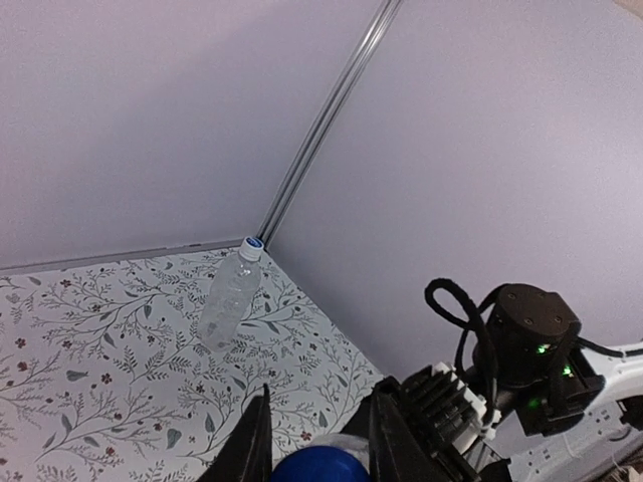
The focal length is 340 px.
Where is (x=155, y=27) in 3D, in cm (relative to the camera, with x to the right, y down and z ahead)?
(-23.6, -30.3, 39.4)

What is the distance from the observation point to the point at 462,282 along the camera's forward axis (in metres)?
0.645

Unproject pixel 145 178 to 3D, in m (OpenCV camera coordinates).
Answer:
(-0.311, -0.105, 0.557)

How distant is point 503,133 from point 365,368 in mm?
552

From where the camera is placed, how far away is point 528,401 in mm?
221

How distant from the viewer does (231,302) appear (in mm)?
496

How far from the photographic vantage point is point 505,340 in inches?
7.70

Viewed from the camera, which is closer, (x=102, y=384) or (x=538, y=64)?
(x=102, y=384)

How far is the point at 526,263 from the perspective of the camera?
1.855 feet

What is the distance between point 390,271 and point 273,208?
1.154 ft

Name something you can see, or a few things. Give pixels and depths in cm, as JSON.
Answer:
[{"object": "blue cap", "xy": [319, 467], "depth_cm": 8.0}]

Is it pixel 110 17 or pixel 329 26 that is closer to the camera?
pixel 110 17

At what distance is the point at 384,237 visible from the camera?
74.4cm

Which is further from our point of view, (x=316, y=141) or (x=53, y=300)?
(x=316, y=141)

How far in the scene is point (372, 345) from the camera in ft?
2.553

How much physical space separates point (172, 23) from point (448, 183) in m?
0.573

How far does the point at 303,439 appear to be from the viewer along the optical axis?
475mm

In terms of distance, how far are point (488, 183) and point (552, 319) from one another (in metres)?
0.471
